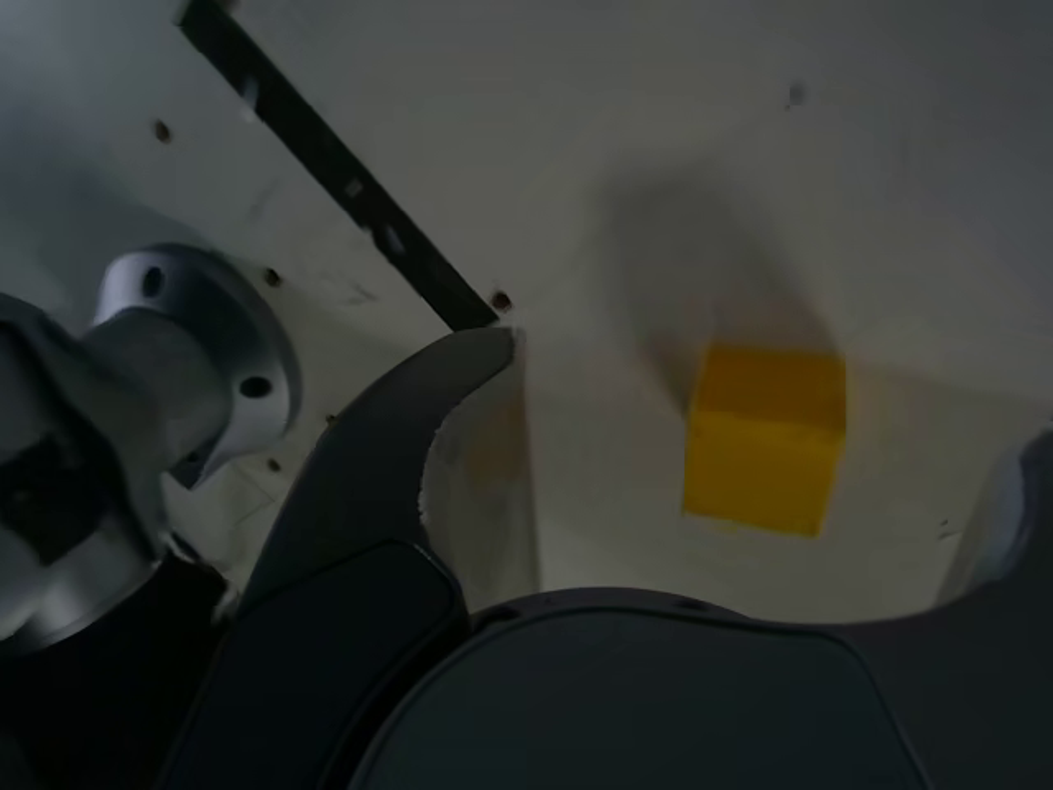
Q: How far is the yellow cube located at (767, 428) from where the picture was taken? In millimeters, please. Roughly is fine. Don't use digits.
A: One hundred sixty-nine millimetres.
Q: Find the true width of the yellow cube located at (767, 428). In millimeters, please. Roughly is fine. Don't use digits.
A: Thirty-nine millimetres.
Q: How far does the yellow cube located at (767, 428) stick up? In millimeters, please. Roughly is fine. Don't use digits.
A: Forty-four millimetres.
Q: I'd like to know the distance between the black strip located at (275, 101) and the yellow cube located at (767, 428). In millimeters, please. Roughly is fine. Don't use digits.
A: One hundred ninety-five millimetres.
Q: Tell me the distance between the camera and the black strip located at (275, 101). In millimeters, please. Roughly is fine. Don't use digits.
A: Two hundred twenty-two millimetres.
